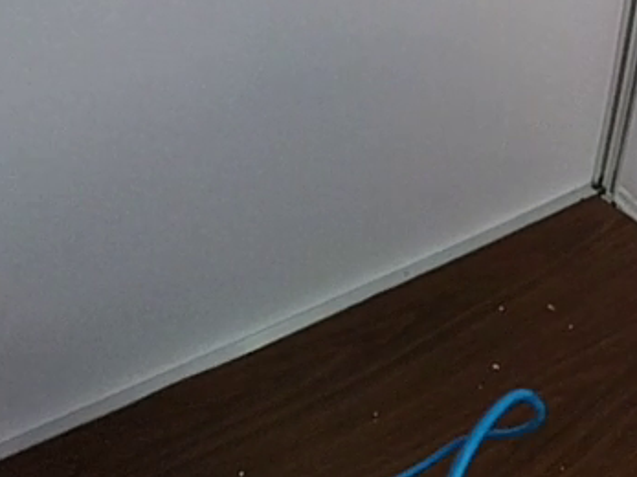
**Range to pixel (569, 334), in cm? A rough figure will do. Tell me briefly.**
Seen from the camera, pixel (569, 334) lies at a depth of 63 centimetres.

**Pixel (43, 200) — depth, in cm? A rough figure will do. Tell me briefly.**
From the viewpoint of this photo, pixel (43, 200) is 51 centimetres away.

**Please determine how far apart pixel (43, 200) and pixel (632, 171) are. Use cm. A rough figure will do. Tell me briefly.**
The distance of pixel (43, 200) from pixel (632, 171) is about 77 centimetres.

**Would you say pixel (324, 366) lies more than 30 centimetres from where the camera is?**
Yes.

